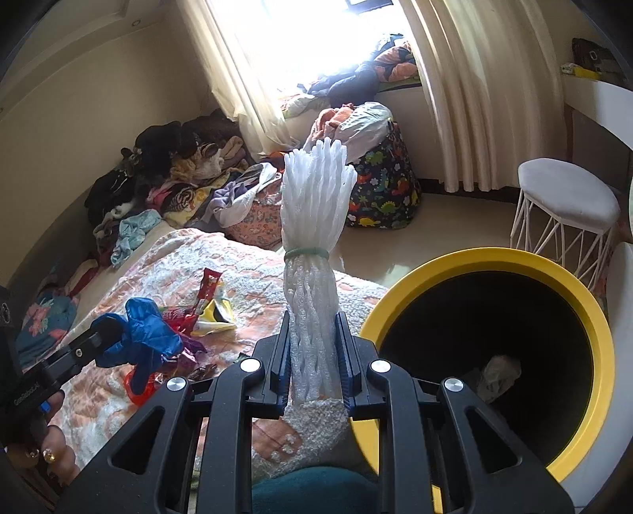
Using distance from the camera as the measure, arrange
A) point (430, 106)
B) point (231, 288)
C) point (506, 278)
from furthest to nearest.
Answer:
point (430, 106), point (231, 288), point (506, 278)

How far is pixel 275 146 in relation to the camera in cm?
156.8

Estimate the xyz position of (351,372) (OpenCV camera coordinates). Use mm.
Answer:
(12, 38, 75)

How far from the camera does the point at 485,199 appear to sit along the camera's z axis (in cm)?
102.3

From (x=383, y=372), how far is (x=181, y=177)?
177.9 cm

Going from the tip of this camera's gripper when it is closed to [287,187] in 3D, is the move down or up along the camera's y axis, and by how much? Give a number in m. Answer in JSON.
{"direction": "up", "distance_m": 0.078}

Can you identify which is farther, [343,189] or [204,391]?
[343,189]

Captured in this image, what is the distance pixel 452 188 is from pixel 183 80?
2.712 meters

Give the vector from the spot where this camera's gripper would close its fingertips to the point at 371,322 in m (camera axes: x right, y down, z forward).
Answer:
(0.052, 0.023, 0.092)

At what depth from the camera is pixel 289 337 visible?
0.317 feet

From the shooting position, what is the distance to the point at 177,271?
496mm

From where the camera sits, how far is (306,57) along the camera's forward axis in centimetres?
141.9

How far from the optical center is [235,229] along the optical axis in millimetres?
1395

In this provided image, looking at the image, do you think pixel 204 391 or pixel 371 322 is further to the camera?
pixel 371 322

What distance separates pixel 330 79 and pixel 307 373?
1.562m

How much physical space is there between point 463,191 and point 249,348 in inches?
49.87

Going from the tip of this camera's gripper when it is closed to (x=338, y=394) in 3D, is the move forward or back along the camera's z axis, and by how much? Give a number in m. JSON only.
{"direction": "back", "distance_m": 0.042}

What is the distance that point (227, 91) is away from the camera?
1.459 metres

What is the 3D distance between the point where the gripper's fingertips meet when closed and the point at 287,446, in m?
0.159

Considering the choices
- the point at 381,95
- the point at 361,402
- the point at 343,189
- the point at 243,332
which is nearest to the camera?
the point at 361,402

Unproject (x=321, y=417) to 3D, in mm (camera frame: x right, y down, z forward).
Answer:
(6, 157, 205)

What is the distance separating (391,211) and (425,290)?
0.913 meters

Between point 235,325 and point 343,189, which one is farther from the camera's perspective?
point 235,325

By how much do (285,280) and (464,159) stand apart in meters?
1.128

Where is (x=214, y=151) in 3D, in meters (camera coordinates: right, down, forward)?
(-0.718, -0.769, 1.502)

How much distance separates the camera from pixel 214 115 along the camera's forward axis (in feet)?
5.366

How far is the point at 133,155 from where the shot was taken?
1.294 m
